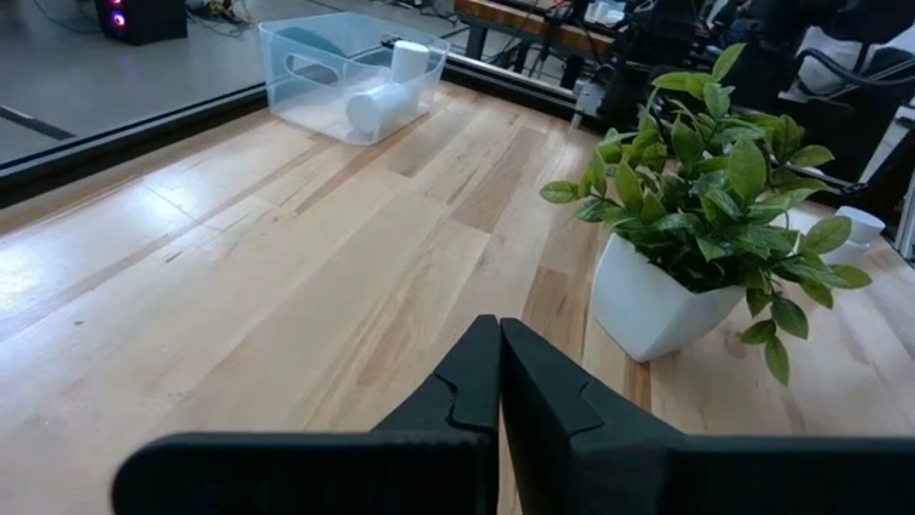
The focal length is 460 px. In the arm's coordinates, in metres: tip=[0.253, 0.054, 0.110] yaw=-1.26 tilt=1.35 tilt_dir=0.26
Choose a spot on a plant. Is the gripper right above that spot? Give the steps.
Plant: at (696, 205)
Spot straight below the gripper: below the image
Offset right in the image ≈ 0.118 m
Offset up in the image ≈ 0.139 m
Image right, in the arm's axes = (cos(yaw), sin(yaw)) = (cos(-1.26), sin(-1.26)) = (0.306, -0.952)
Image up, in the arm's axes = (-sin(yaw), cos(yaw)) = (0.952, 0.306)
Move = offset right * image right + offset up * image up = 0.118 * (0.306, -0.952) + 0.139 * (0.952, 0.306) = (0.168, -0.070) m
New position = tip + move = (0.253, 0.054) + (0.168, -0.070) = (0.421, -0.016) m
Distance to move = sqrt(0.168^2 + (-0.070)^2) = 0.182 m
Lined up (within 0.02 m)? 0.182 >= 0.02, so no
